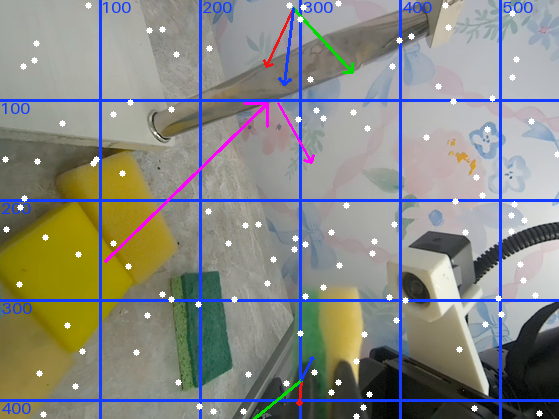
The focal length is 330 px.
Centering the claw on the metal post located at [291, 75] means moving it 23 mm left and 41 mm up.
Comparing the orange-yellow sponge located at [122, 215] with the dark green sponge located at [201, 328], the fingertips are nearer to the orange-yellow sponge.
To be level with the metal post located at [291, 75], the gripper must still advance 249 mm.
